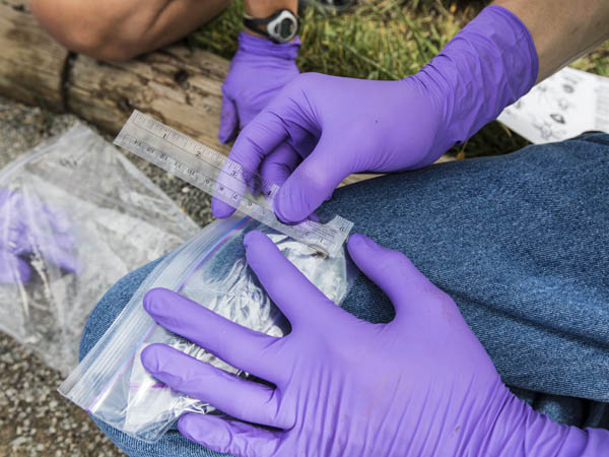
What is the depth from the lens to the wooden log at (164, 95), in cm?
55.5
